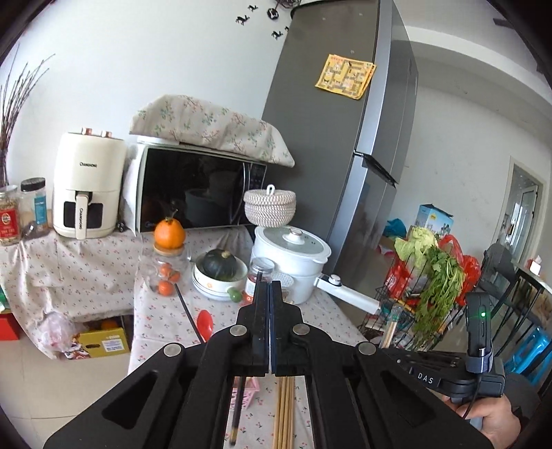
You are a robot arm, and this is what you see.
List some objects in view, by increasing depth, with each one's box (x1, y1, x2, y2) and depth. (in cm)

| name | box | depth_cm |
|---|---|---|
| pink plastic basket | [230, 377, 260, 411] | 24.5 |
| red spoon | [196, 309, 214, 342] | 29.3 |
| green leafy vegetable | [413, 247, 465, 348] | 37.0 |
| orange pumpkin | [154, 217, 186, 249] | 47.0 |
| green leafy vegetable | [395, 227, 437, 268] | 49.3 |
| white electric pot | [252, 226, 379, 314] | 54.6 |
| dark green pumpkin | [202, 249, 238, 281] | 55.4 |
| white woven basket | [244, 184, 296, 227] | 62.4 |
| black microwave oven | [136, 143, 266, 232] | 62.9 |
| gray refrigerator | [263, 0, 418, 288] | 73.9 |

